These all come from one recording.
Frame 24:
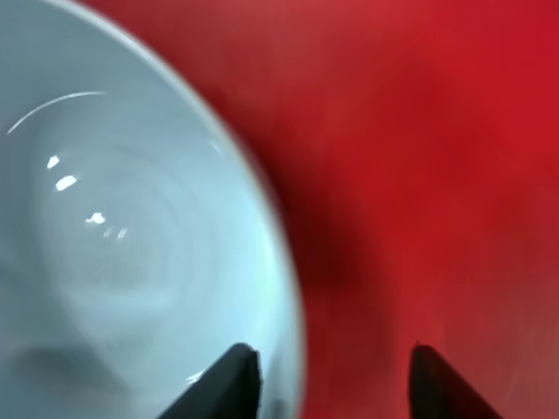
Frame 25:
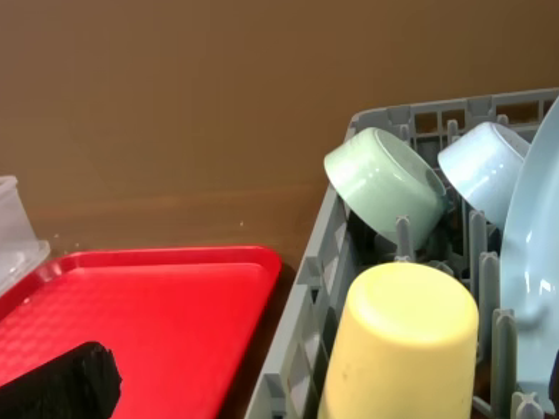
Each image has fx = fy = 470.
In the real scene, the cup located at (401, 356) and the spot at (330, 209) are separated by 185 millimetres, point to point.
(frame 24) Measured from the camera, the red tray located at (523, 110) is 105 millimetres away.
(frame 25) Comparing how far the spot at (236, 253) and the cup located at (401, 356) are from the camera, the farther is the spot at (236, 253).
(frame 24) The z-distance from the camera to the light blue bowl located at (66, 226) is 133 millimetres.
